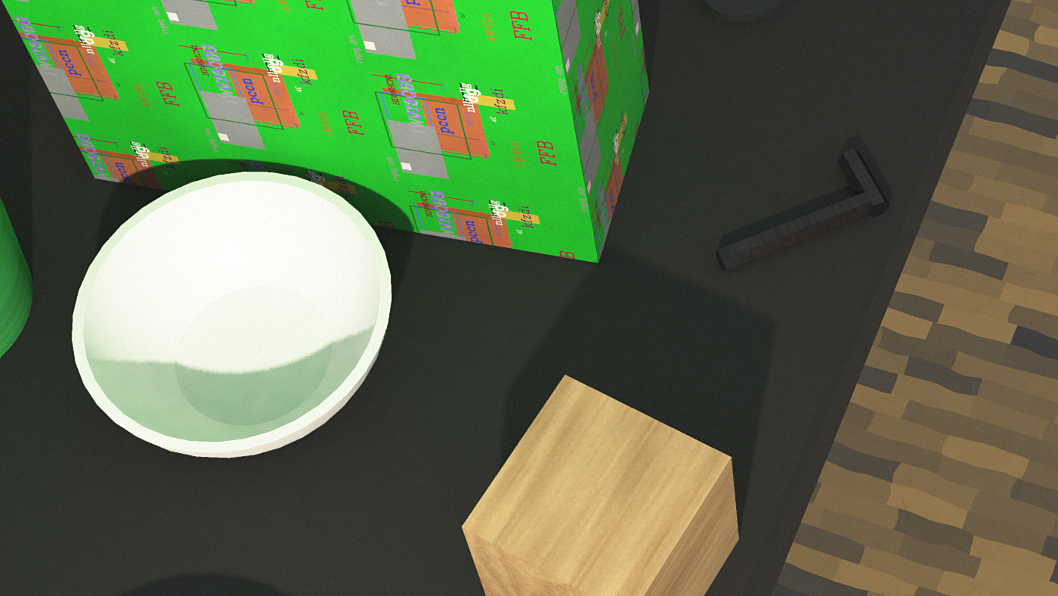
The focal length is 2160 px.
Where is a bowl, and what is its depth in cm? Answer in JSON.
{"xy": [233, 315], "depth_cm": 59.4}
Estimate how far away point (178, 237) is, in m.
0.591
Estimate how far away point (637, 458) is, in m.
0.509
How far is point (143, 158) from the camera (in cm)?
61.0
